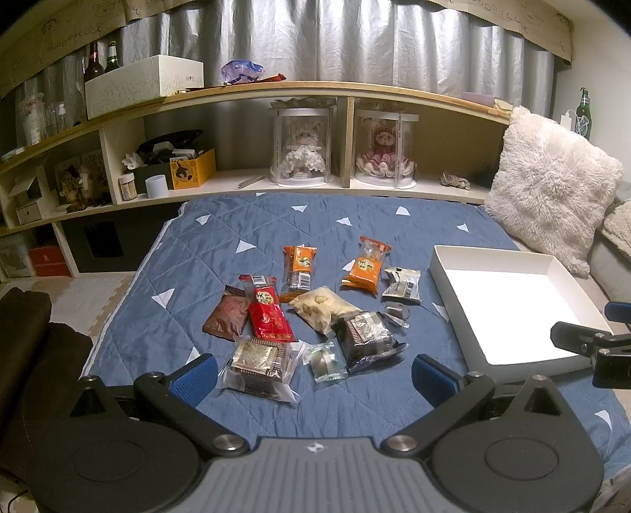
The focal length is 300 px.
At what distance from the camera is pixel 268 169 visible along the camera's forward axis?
3.022 ft

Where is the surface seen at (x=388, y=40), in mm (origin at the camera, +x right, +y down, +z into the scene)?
(253, -848, 721)

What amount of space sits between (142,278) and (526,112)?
39.97 inches

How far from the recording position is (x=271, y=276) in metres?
0.48

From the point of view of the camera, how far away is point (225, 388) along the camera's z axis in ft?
1.03

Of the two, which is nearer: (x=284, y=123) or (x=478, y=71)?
(x=284, y=123)

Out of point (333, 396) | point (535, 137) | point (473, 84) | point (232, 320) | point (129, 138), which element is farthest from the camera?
point (473, 84)

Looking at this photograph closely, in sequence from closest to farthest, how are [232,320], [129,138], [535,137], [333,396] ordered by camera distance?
[333,396]
[232,320]
[535,137]
[129,138]

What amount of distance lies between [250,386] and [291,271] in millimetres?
202

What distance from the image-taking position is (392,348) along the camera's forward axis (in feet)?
1.17

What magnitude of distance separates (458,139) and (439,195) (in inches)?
13.37

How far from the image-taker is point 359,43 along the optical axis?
2.374 feet

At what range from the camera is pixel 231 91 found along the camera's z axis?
22.71 inches

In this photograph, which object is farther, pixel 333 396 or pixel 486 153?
pixel 486 153

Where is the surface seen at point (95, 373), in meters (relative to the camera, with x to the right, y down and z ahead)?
(-0.291, 0.113, 0.299)

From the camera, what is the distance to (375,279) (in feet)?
1.51

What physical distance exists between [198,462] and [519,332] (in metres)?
0.50

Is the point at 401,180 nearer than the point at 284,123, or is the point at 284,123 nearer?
the point at 284,123

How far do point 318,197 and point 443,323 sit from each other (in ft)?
1.44

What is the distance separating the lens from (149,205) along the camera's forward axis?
75.0 cm

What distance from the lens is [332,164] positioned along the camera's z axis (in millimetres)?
802

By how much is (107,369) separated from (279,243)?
37.1 centimetres

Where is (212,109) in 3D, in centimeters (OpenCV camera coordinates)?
(-35.5, -61.9, 84.0)
